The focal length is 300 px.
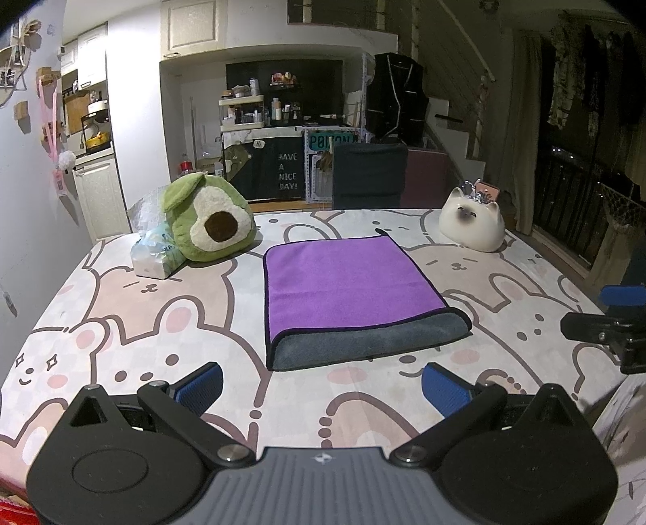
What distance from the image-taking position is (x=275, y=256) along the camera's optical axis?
597 millimetres

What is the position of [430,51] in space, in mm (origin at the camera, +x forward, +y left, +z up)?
(1650, -839, 1875)

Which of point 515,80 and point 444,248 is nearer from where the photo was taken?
point 444,248

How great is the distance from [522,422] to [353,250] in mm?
573

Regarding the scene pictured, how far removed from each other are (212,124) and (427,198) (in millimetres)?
1888

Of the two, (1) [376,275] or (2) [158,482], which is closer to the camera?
(2) [158,482]

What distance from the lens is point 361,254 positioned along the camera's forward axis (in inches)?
24.03

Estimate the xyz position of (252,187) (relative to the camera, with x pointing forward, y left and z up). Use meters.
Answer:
(2.220, 0.547, 0.836)

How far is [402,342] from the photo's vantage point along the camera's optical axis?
39.9cm

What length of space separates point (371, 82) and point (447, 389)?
7.402 ft

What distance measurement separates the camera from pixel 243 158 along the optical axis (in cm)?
207.1

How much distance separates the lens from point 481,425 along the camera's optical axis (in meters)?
0.07

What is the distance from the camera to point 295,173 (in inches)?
86.22

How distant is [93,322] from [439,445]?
57.7cm

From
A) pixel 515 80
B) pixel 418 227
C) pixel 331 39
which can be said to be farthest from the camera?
pixel 515 80

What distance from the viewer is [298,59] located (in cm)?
191.5

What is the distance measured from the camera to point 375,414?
1.060 feet

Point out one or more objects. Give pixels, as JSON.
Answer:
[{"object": "clear plastic tissue pack", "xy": [156, 253]}]
